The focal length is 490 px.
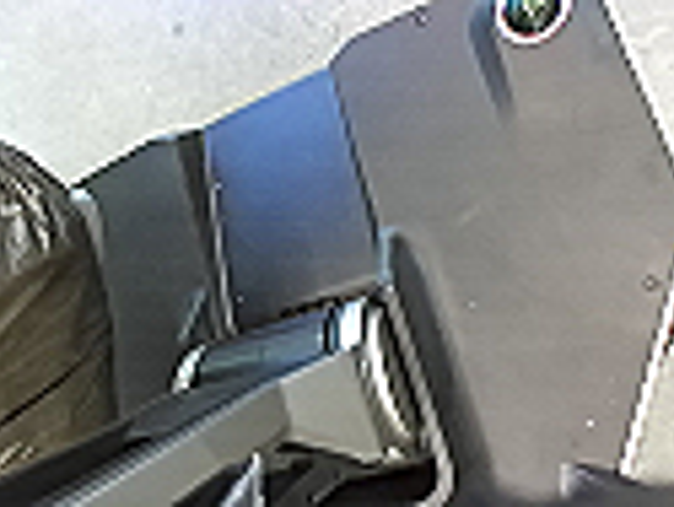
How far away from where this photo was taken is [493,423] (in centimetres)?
36.1

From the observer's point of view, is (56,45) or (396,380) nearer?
(396,380)

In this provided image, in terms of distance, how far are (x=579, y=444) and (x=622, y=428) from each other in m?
0.031

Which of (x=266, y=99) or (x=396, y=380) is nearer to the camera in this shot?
(x=396, y=380)

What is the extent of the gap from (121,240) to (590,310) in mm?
469

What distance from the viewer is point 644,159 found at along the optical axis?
348 mm

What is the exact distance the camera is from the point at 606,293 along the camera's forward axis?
13.71 inches

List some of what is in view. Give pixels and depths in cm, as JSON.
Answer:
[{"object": "base plate", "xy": [514, 256], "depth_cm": 37.7}]

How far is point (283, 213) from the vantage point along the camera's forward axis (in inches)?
19.71

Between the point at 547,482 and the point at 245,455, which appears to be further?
the point at 547,482

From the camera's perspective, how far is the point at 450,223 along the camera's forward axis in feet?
1.312

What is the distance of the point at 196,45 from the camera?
2.640 ft

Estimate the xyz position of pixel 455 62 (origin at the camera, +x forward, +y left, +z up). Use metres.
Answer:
(0.415, -0.101, 0.164)

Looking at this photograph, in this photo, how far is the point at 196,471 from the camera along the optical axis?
19.6 cm

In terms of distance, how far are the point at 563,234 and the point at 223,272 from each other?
1.064ft

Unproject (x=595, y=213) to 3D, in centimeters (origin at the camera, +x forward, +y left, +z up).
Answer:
(35.9, -19.3, 3.0)

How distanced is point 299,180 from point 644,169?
30.2 cm

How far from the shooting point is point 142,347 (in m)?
0.508
